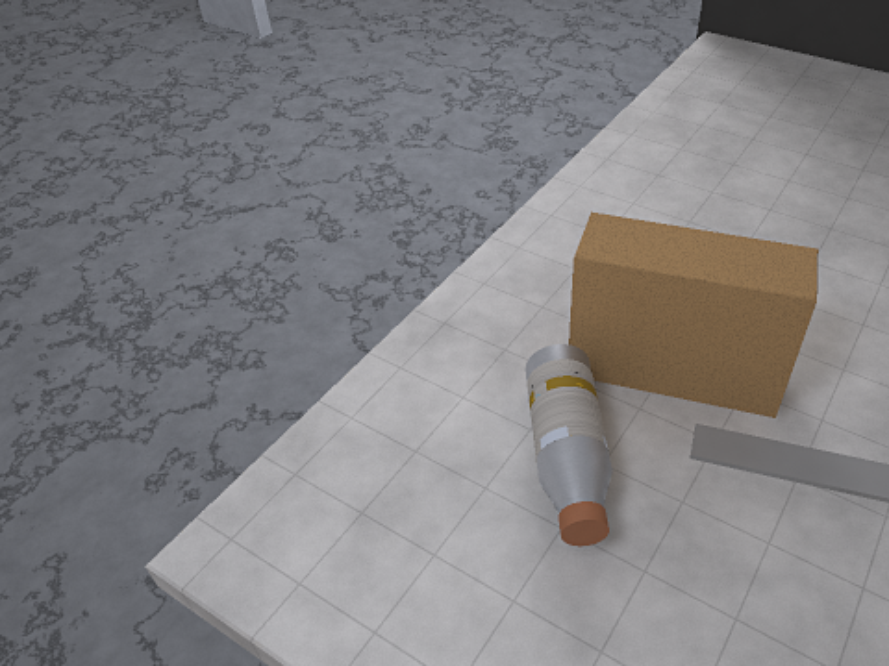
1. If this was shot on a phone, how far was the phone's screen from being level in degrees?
46
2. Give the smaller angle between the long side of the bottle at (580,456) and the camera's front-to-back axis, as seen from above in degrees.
3
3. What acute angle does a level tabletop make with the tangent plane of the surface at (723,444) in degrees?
0
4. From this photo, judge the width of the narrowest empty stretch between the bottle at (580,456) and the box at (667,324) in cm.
0.7
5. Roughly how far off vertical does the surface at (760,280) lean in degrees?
88
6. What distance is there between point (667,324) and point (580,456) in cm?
11.6
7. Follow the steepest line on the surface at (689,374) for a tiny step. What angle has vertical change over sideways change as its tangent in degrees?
90
